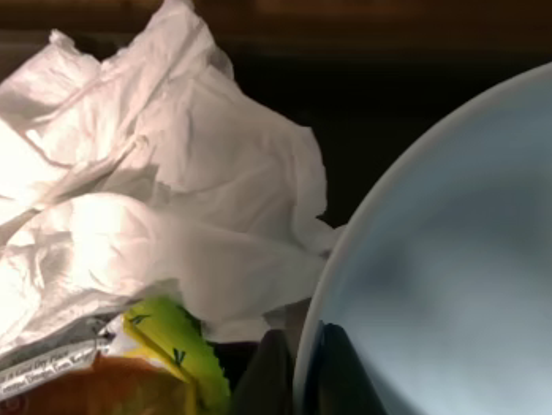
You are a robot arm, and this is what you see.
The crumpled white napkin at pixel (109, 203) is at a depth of 10.3 cm.
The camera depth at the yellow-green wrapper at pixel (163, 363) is 11.5 cm.
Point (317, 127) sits 12.9 cm from the camera.
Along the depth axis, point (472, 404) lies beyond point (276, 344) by 3.2 cm.
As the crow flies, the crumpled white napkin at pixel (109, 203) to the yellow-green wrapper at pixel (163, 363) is 3.8 cm.
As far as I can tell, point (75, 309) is 10.9 cm from the camera.
